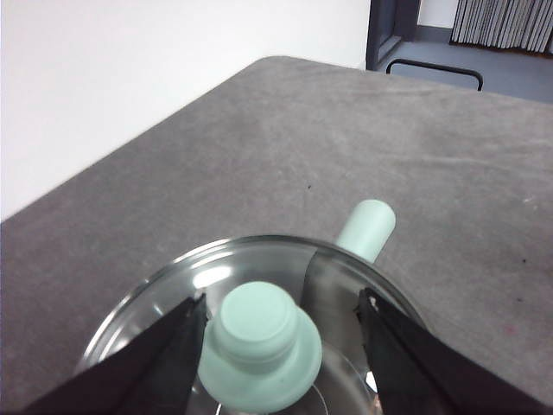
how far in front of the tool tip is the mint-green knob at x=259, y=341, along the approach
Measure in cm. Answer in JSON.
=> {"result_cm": 0.6}
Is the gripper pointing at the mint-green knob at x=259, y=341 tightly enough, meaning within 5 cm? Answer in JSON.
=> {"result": true}
